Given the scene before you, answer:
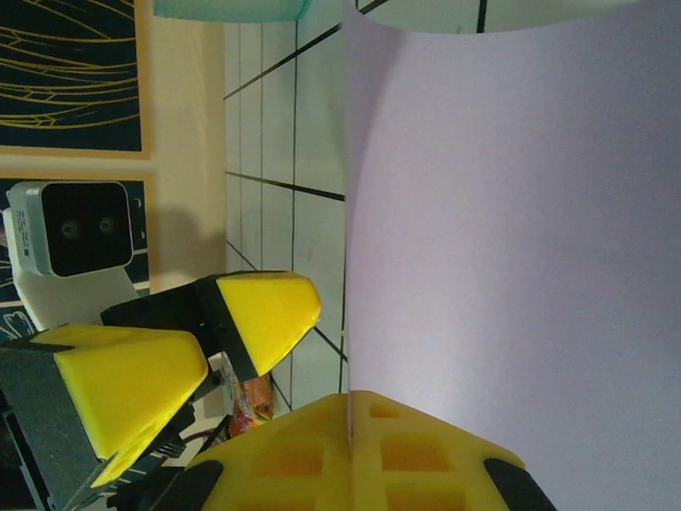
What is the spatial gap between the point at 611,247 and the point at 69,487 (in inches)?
6.73

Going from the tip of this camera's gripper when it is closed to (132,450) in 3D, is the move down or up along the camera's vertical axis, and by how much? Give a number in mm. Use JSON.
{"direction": "down", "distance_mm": 27}

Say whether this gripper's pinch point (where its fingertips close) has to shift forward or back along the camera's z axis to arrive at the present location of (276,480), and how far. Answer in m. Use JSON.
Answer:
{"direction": "back", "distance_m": 0.035}

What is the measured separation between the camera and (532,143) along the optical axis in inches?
5.10

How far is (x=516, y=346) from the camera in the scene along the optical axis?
141mm

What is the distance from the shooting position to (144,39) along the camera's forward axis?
587 mm

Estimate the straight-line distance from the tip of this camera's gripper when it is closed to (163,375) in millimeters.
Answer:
65

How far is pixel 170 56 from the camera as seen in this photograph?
0.60m

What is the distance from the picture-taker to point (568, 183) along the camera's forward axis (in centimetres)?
12.0

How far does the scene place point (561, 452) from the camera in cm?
12.8

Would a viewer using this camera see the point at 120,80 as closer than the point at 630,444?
No

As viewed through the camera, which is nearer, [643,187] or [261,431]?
[261,431]

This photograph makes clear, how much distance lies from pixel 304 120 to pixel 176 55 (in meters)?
0.41

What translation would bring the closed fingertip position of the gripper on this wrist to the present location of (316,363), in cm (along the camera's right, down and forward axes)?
(-2.0, 4.4, 22.4)

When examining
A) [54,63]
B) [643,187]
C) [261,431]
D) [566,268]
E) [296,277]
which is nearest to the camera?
[261,431]

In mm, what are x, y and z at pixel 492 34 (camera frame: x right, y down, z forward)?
(52, -77, 143)

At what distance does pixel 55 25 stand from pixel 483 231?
652mm

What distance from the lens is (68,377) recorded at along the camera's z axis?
120 millimetres

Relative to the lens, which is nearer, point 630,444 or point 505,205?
point 630,444

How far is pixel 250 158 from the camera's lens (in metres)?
0.47

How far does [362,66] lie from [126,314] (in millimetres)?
173

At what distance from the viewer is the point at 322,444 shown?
69mm

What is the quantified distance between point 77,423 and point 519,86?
0.17m

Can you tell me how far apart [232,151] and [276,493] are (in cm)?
53.7

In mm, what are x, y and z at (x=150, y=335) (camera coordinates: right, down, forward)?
(-60, 24, 132)

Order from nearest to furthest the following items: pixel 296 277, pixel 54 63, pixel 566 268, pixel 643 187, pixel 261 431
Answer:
pixel 261 431, pixel 643 187, pixel 566 268, pixel 296 277, pixel 54 63

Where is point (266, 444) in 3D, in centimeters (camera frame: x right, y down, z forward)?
(-1.2, 3.1, 6.9)
